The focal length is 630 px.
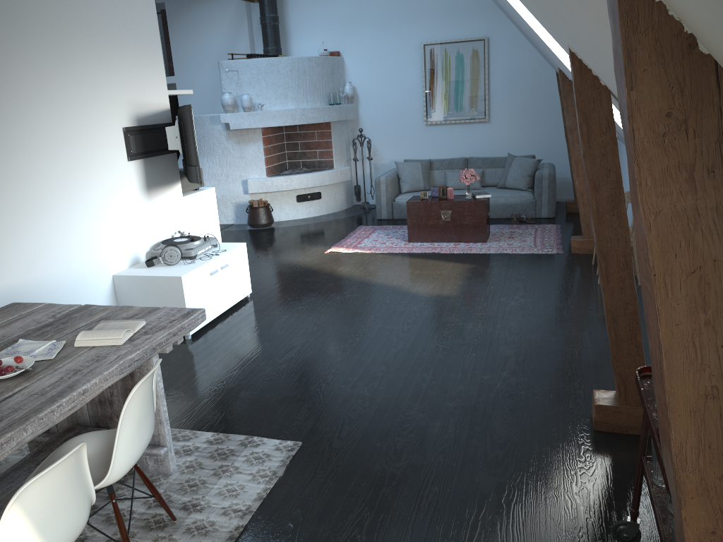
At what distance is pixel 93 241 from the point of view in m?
4.60

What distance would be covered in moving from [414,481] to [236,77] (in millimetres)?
7288

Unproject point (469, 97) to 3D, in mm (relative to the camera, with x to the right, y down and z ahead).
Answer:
(1596, -2580, 9283)

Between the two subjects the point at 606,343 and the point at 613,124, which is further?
the point at 606,343

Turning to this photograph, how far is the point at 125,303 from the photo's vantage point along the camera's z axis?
4.84 metres

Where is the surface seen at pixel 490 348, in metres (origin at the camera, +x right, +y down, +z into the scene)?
(0.88, 0.53, 4.25)

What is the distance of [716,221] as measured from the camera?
0.84m

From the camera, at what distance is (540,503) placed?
264 cm

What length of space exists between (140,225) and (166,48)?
6.22 metres

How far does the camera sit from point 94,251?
462 centimetres

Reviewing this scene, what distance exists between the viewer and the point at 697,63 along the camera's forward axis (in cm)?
80

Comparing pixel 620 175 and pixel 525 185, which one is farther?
pixel 525 185

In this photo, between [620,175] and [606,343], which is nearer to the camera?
[620,175]

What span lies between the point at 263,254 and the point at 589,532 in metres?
5.41

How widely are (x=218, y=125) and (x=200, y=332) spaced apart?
4931 mm

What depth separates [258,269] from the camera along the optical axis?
6677mm

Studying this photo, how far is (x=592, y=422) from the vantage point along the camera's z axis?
3.24m

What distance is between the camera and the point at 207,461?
3.10m

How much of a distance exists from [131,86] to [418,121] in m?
5.42

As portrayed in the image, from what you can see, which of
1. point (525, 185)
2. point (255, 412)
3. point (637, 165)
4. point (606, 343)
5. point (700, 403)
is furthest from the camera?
point (525, 185)

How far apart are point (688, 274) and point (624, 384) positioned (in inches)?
94.9

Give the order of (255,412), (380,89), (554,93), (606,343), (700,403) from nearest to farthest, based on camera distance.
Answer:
(700,403) < (255,412) < (606,343) < (554,93) < (380,89)

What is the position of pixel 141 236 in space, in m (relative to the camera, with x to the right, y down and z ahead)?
(-1.81, -0.29, 5.15)
